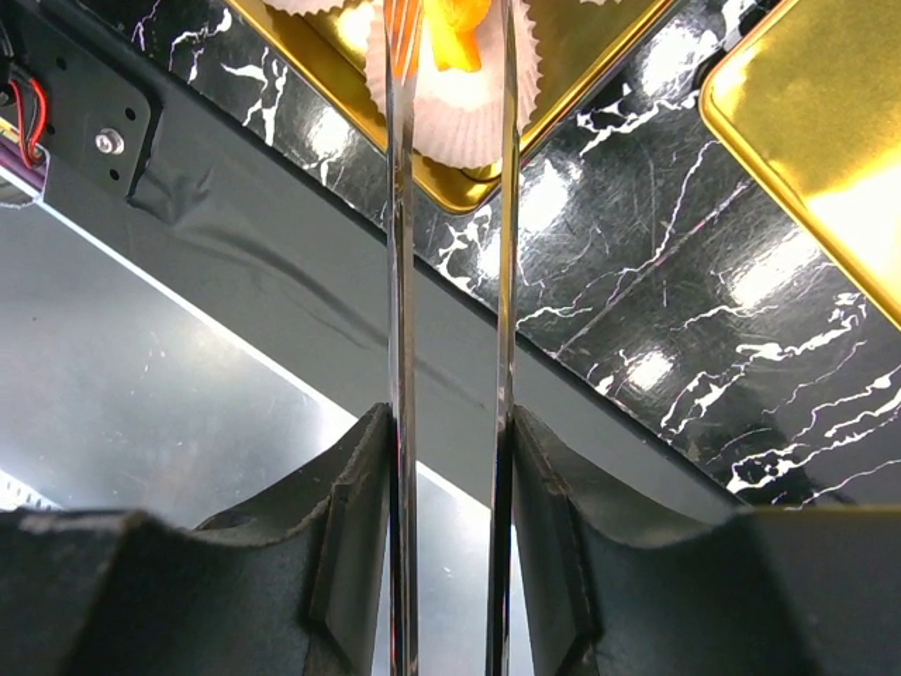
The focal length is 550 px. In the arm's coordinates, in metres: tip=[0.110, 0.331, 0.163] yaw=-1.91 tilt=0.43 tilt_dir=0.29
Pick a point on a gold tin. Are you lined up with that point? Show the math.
Gold tin: at (803, 102)
Spot straight below the gripper: (532, 234)
Error right in the picture ≈ 0.105 m
Error up in the picture ≈ 0.065 m
Picture right, in the arm's axes = (cos(yaw), sin(yaw)) = (cos(-1.91), sin(-1.91)) = (-0.333, -0.943)
Picture up, in the arm's axes = (-sin(yaw), cos(yaw)) = (0.943, -0.333)
Move = error right * picture right + error up * picture up = 0.105 * (-0.333, -0.943) + 0.065 * (0.943, -0.333) = (0.026, -0.121) m
Target = tip + move = (0.110, 0.331) + (0.026, -0.121) = (0.136, 0.210) m
Distance to move = sqrt(0.026^2 + (-0.121)^2) = 0.124 m
Lined up (within 0.02 m)? 0.124 >= 0.02, so no
